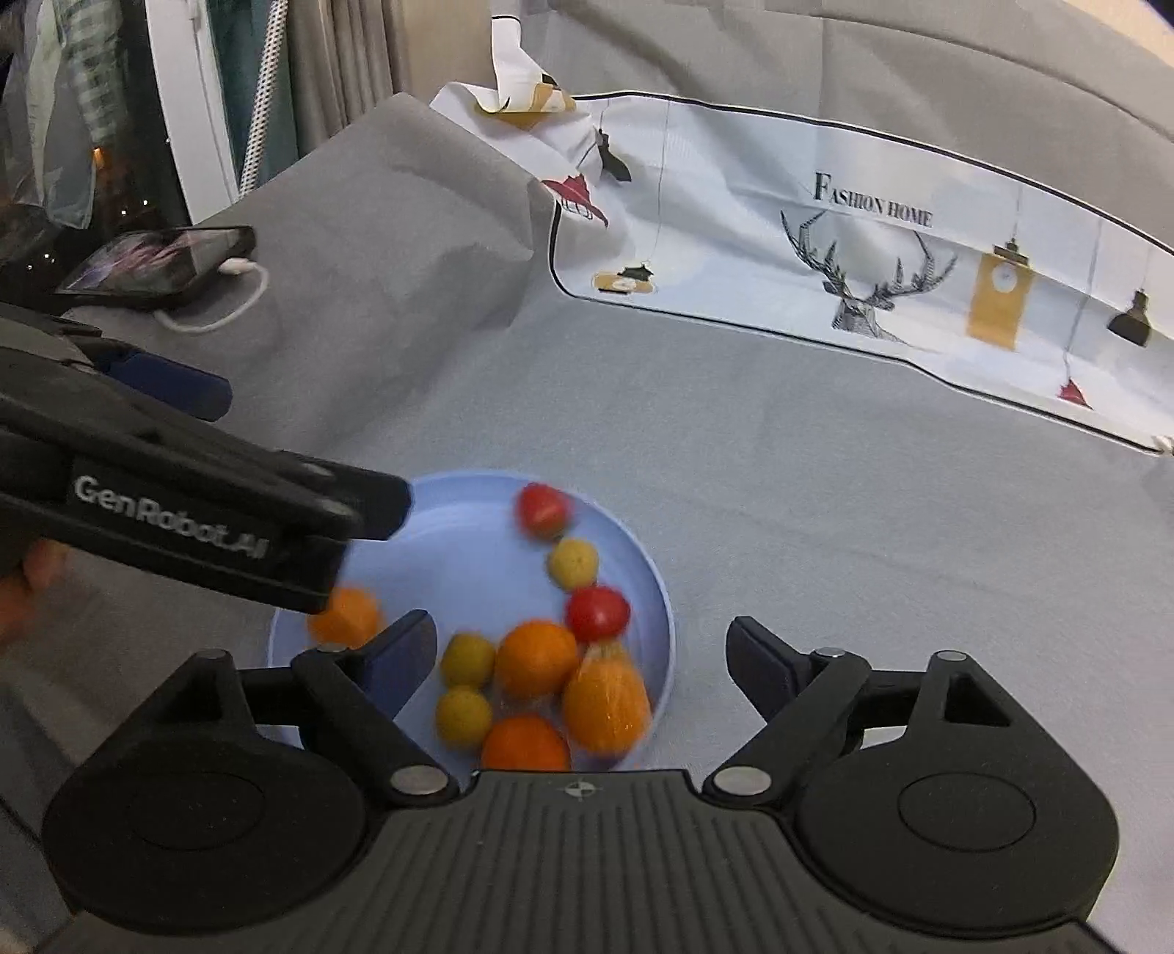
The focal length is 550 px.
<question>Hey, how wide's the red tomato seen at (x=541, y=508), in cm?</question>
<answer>3.1 cm.</answer>
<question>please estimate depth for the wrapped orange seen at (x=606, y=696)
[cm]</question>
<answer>20.7 cm.</answer>
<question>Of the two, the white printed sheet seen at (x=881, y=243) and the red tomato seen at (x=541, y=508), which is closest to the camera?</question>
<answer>The red tomato.</answer>
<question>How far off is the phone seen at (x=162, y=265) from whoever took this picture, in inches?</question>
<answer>8.9 in.</answer>
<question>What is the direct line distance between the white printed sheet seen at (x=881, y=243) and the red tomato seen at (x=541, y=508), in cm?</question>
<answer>43.2 cm.</answer>
